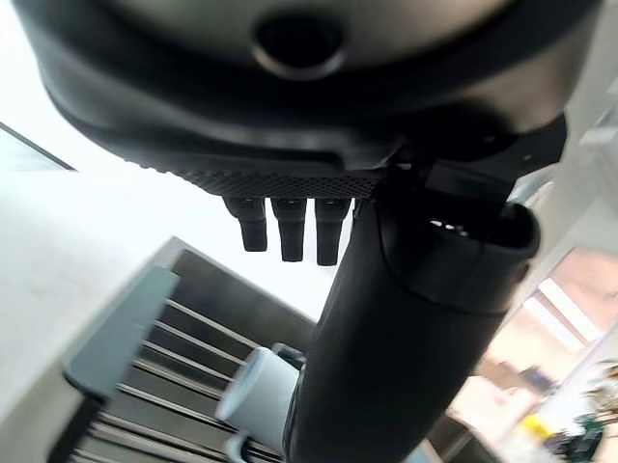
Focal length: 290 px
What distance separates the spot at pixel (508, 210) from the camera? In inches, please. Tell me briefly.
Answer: Roughly 2.6 inches.
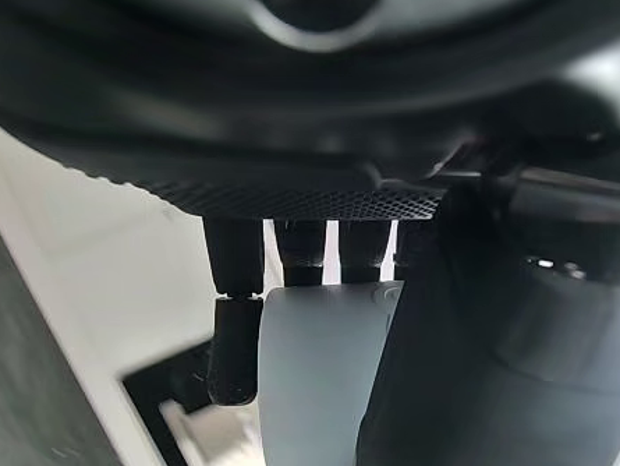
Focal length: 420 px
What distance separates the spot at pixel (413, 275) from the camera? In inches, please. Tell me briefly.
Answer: Roughly 2.9 inches.
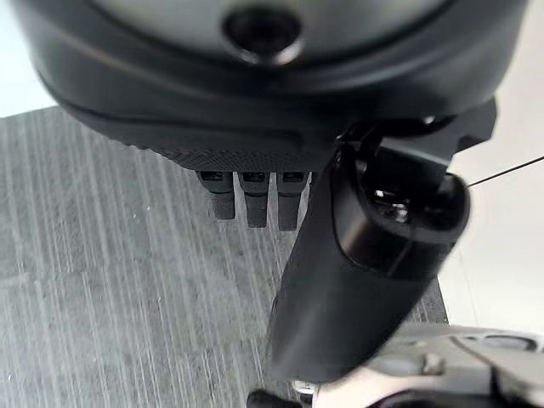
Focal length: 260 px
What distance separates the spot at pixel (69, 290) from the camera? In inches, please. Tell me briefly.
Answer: Roughly 22.3 inches.
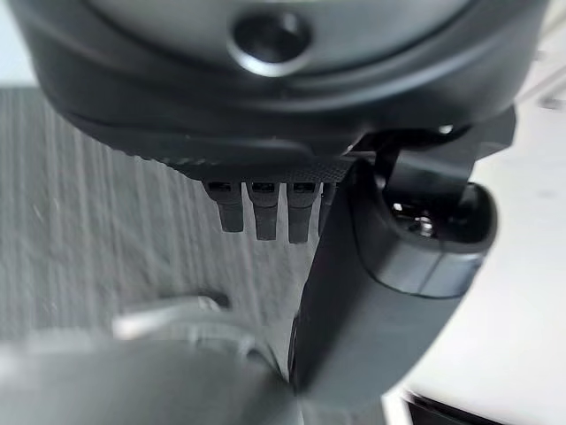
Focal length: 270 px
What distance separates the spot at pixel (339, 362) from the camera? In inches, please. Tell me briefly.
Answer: Roughly 3.2 inches.
